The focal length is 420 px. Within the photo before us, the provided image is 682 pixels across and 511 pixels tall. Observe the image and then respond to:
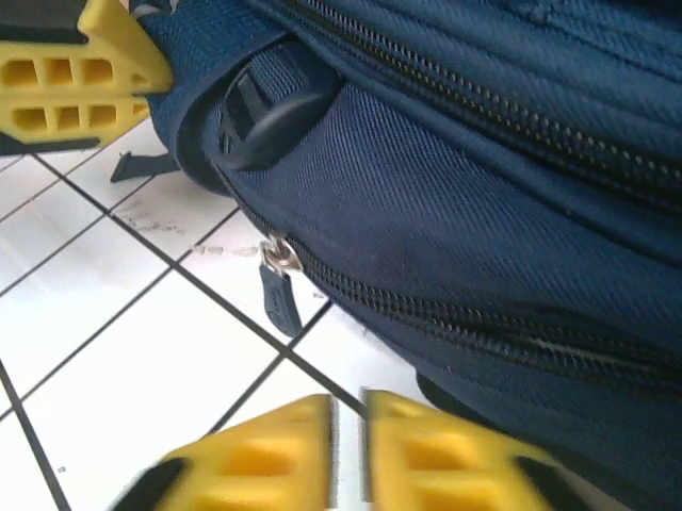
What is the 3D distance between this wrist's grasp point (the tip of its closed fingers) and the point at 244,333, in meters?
0.112

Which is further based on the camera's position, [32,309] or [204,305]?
[32,309]

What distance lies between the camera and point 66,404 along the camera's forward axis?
0.197 meters

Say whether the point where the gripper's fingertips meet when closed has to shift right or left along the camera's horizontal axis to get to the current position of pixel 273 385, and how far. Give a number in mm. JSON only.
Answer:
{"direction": "left", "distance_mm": 30}

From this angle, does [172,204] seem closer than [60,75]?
No

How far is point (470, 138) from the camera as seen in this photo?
8.0 centimetres

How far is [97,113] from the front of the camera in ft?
0.543

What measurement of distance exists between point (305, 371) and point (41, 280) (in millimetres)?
206

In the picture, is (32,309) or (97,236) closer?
(32,309)

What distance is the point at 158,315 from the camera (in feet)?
0.716

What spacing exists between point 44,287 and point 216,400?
0.544ft

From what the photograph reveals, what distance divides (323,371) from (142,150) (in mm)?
274

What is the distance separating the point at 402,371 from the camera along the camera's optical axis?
6.35 inches

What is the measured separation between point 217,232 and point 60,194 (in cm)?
18.4

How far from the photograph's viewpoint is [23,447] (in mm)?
187

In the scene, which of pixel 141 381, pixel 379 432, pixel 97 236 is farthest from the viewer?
pixel 97 236

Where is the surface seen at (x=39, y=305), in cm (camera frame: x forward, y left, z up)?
(25.3, 18.2, -2.7)

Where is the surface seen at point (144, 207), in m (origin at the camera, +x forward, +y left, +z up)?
(0.291, 0.136, 0.037)

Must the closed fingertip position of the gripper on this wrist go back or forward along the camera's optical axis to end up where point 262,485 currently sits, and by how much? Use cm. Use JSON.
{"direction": "back", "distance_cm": 3.6}

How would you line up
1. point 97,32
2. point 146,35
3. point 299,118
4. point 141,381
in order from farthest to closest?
point 141,381 → point 146,35 → point 97,32 → point 299,118

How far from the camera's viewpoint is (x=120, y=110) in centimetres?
16.5

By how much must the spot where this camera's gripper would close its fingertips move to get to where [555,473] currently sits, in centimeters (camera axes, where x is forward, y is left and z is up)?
(-3.5, -2.8, 0.5)

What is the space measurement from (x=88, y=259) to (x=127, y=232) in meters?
0.029

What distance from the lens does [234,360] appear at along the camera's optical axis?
18.7cm

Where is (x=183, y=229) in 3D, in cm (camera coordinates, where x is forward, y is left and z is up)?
(26.0, 9.7, 1.9)

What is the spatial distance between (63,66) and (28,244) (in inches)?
8.27

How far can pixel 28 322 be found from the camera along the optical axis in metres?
0.245
